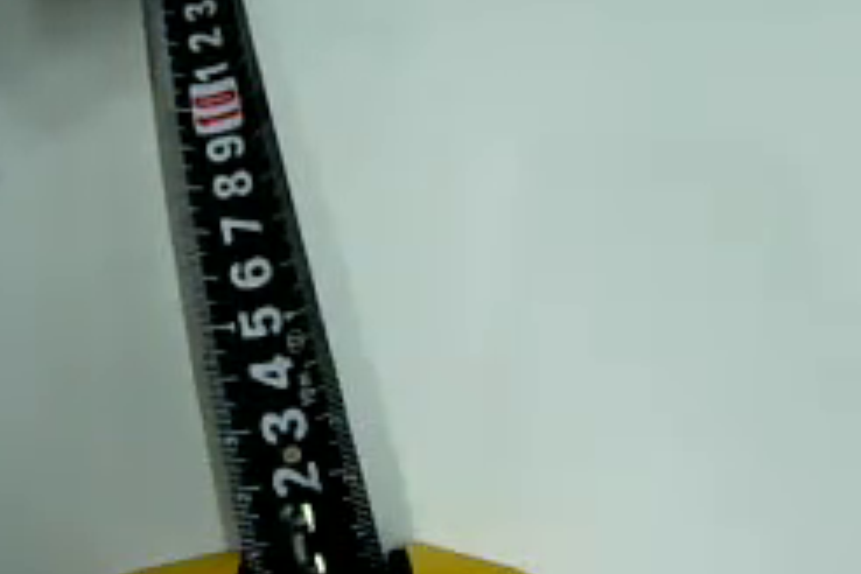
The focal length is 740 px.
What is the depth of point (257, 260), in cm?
13.0
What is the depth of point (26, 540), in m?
0.132
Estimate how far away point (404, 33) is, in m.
0.180
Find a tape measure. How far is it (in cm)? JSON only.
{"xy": [288, 463], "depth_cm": 11.3}
